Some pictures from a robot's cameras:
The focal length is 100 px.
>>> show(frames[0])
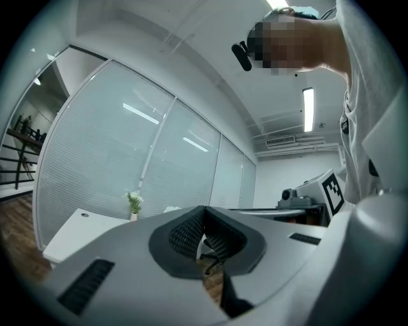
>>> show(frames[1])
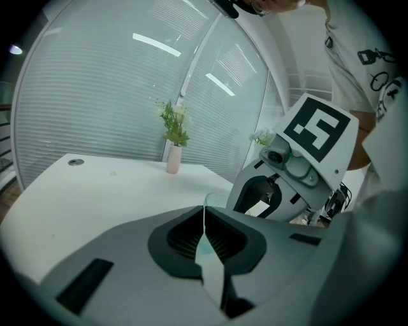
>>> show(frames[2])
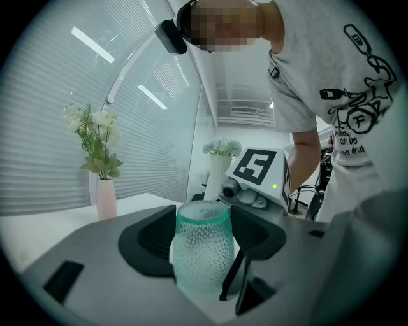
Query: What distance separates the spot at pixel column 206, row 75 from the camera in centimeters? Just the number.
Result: 149
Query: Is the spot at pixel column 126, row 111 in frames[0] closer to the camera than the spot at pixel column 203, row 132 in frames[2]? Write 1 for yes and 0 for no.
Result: 1
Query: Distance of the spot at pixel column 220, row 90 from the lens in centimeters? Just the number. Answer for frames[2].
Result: 263
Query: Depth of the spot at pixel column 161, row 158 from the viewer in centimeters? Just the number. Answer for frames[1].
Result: 61
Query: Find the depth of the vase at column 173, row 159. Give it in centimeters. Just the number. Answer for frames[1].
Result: 42
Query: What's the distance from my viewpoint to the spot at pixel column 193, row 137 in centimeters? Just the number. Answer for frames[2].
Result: 135
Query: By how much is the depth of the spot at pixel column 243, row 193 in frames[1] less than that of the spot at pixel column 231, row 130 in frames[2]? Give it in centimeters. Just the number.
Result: 351
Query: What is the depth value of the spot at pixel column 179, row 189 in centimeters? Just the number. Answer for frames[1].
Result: 34
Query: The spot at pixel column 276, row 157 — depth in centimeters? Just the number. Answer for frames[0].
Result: 304
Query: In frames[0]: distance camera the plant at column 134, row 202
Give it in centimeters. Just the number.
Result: 67
